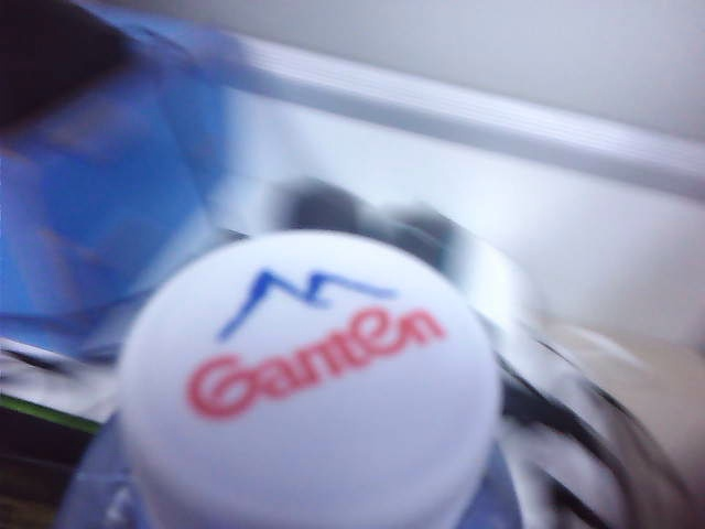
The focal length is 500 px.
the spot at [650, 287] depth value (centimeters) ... 36.6
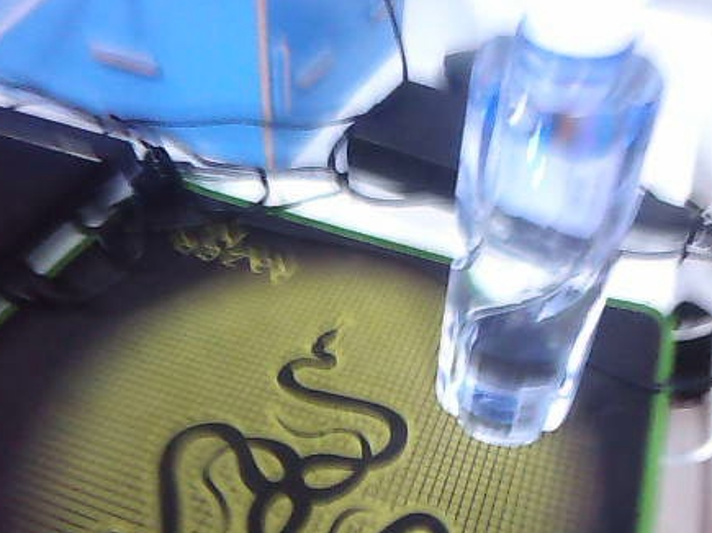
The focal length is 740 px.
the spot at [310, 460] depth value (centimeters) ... 28.5
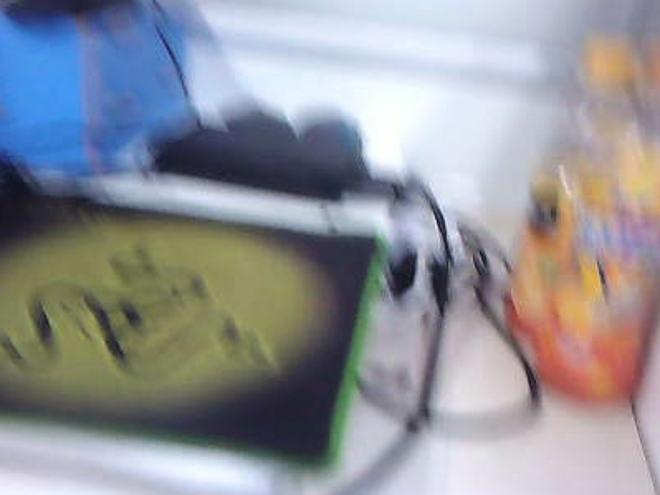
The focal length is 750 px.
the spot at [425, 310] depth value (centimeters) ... 55.3
